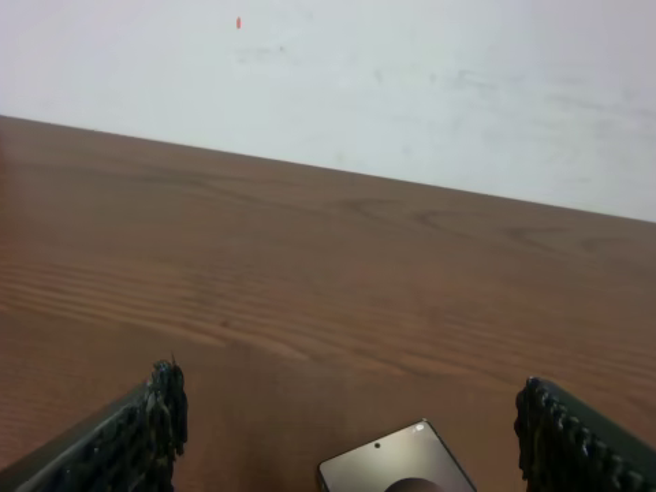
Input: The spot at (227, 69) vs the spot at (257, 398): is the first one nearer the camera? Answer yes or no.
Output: no
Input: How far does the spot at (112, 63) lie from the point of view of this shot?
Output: 585 mm, roughly.
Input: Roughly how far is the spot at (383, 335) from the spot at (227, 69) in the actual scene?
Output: Close to 404 mm.
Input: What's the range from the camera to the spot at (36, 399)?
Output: The camera is 275 mm from the spot at (36, 399).
